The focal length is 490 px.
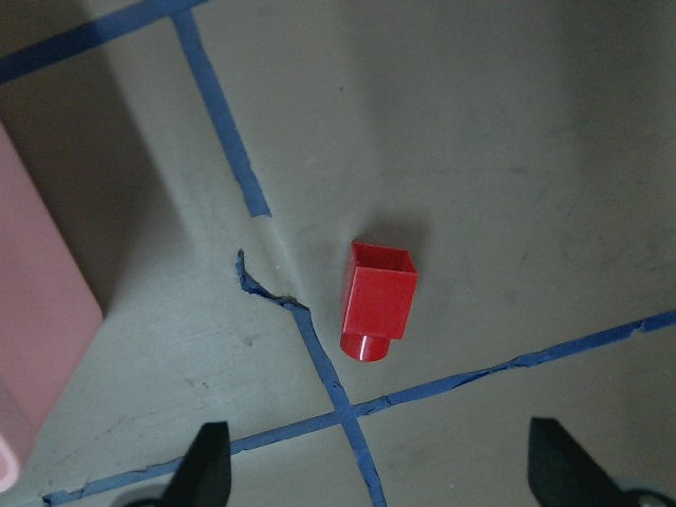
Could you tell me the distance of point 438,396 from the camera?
0.297 metres

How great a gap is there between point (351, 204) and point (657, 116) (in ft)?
0.508

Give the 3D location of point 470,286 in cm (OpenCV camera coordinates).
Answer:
(7.1, 1.8, 26.9)

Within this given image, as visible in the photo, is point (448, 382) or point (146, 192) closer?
point (146, 192)

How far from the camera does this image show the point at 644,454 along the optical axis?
1.048ft

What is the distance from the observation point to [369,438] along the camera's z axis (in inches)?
12.10

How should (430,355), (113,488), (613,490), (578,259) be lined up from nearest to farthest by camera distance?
(613,490) < (578,259) < (430,355) < (113,488)

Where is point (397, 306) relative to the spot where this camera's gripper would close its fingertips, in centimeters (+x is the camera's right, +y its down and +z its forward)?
(1.6, -3.2, 7.6)

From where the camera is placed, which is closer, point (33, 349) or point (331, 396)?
point (33, 349)

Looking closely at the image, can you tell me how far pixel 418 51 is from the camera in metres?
0.223

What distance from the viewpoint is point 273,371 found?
28.6 cm

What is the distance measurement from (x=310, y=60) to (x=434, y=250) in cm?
11.4

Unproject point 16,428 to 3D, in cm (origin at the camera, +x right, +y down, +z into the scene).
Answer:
(-11.7, 6.3, 17.7)

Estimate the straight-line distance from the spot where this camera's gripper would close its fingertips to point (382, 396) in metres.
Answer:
0.139

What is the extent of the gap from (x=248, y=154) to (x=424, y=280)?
113mm

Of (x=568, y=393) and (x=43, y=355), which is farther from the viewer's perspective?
(x=568, y=393)

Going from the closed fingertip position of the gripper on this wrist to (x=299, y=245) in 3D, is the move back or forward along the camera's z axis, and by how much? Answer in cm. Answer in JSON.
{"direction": "forward", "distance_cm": 9.7}

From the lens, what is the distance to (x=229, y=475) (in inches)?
5.79

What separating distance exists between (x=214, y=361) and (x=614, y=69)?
10.03 inches

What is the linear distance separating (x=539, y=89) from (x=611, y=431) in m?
0.221

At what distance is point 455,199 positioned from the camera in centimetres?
25.0

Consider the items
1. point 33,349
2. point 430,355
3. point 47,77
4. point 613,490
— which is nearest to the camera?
point 613,490

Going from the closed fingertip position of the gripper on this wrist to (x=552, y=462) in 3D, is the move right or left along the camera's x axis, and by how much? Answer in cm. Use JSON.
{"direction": "right", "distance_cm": 4.4}

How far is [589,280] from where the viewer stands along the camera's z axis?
0.886 ft

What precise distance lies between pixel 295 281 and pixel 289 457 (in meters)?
0.123

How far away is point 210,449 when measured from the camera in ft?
0.418

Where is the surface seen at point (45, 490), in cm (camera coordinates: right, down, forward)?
(-19.1, 15.4, 31.6)
